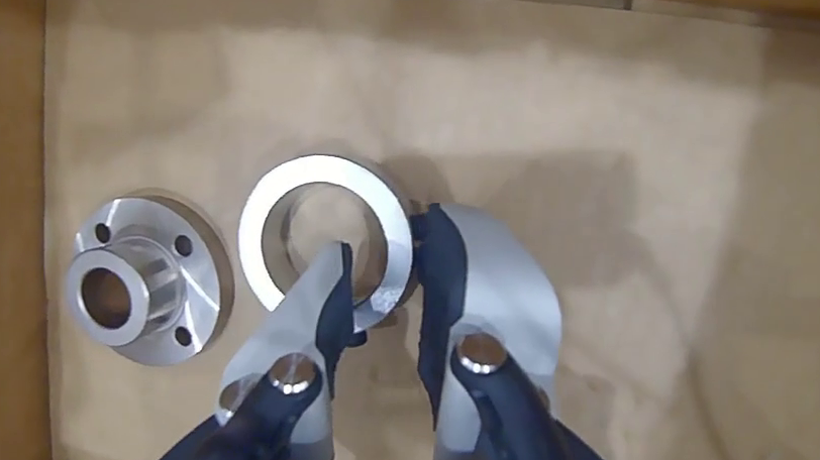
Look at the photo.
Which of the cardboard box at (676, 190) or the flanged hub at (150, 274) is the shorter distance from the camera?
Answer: The cardboard box is nearer the lens.
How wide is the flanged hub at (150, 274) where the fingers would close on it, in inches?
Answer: roughly 2.2 inches
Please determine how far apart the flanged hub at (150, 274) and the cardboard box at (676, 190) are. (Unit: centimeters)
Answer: I get 14.5 centimeters.
